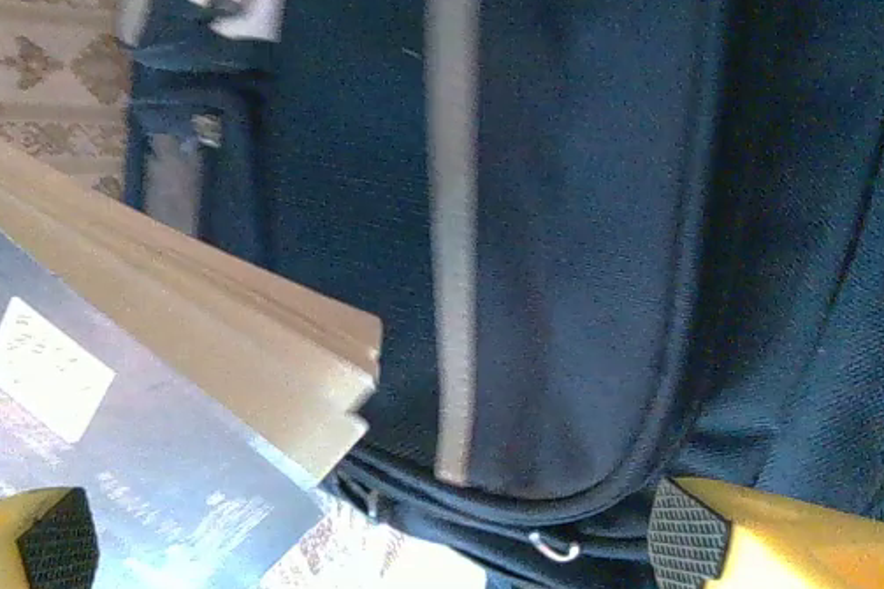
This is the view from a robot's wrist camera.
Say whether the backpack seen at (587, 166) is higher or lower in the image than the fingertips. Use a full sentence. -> In the image, the backpack seen at (587, 166) appears higher than the fingertips.
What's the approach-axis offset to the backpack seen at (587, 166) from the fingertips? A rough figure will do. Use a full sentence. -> The gripper's remaining advance to be level with the backpack seen at (587, 166) is 0.08 m.
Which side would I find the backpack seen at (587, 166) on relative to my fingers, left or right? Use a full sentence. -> The lateral correction needed for the backpack seen at (587, 166) is to the right.
